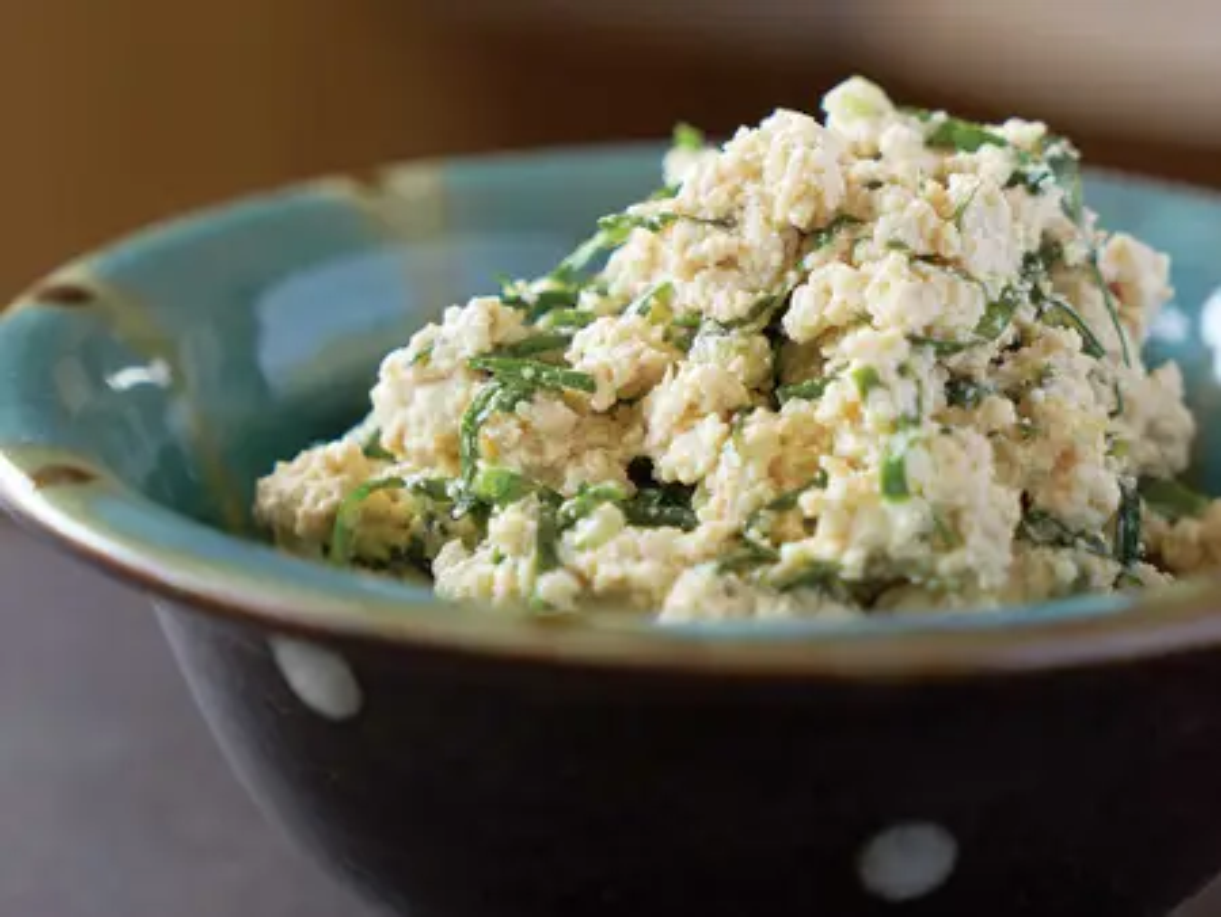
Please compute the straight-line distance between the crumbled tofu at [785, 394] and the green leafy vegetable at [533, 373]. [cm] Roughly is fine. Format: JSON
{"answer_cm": 3}

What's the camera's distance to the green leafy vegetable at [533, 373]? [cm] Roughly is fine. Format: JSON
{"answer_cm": 30}

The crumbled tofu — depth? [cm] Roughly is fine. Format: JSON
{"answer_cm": 29}

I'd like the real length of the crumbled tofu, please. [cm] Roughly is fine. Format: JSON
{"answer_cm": 9}

